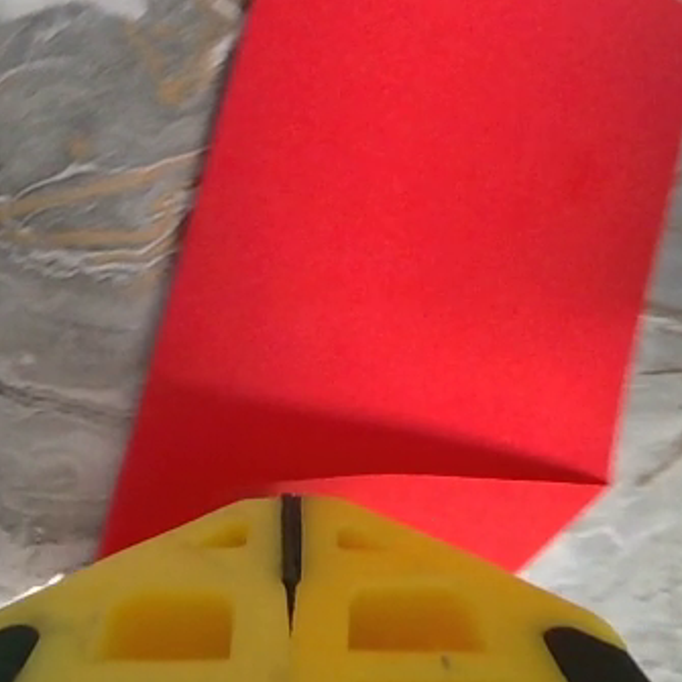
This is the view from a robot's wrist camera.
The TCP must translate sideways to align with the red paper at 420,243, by 0.021 meters to the right.
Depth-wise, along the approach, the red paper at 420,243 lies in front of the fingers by 0.049 meters.
